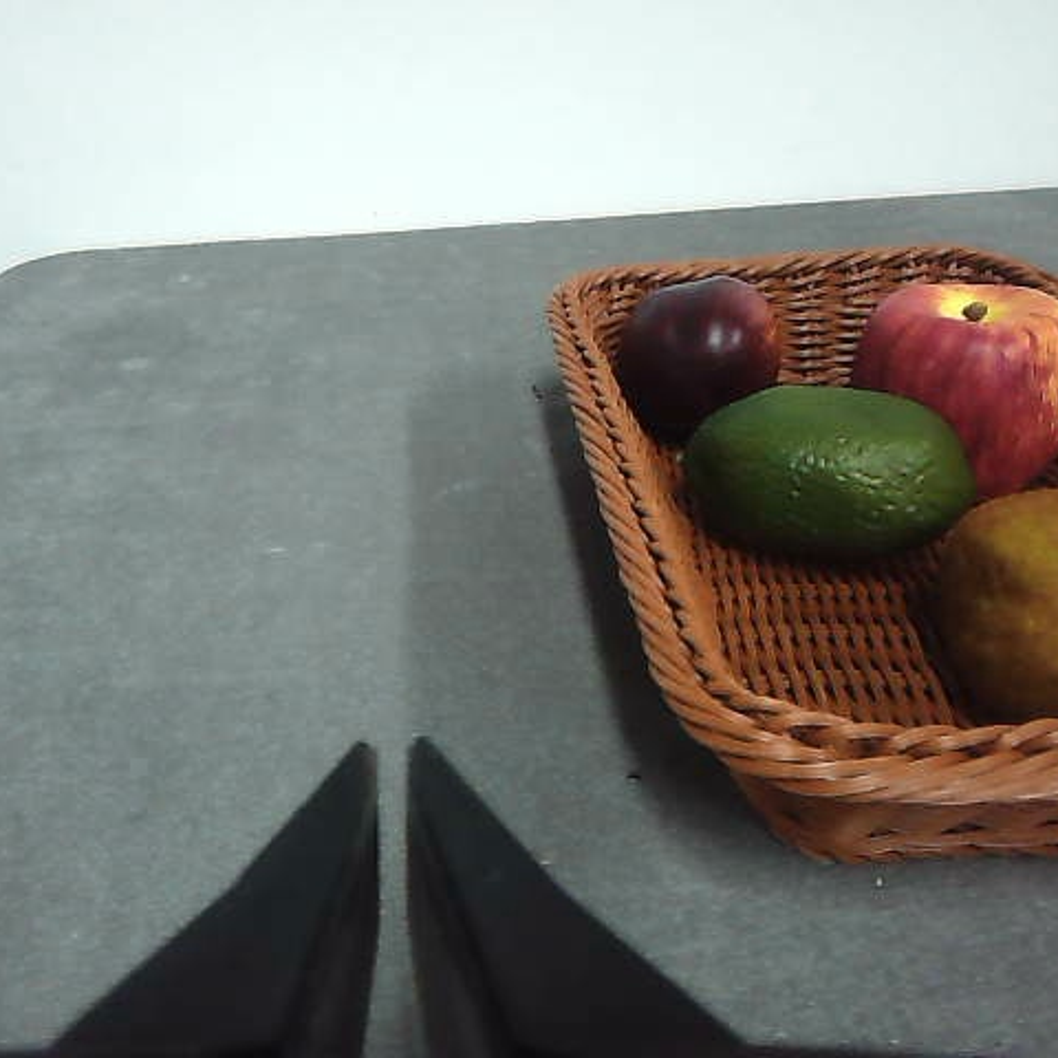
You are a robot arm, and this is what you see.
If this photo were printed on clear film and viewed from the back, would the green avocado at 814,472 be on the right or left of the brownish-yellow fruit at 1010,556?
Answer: Right.
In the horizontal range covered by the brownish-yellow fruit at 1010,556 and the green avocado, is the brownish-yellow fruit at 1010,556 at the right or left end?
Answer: Right.
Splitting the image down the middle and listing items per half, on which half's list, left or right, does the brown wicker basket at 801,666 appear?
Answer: Right.
